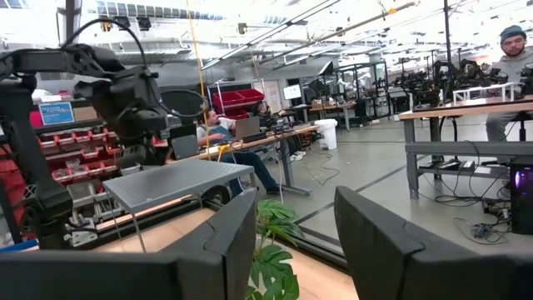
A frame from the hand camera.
Input: From the fingertips, how far forward (along the gripper axis) is the plant at (276, 216)? Report lengths in millimeters.
Output: 213
Input: What is the up/down distance the TCP must travel in the tool frame to align with the plant at (276, 216)? Report lengths in millimeters. Positive means down.
Output: +151
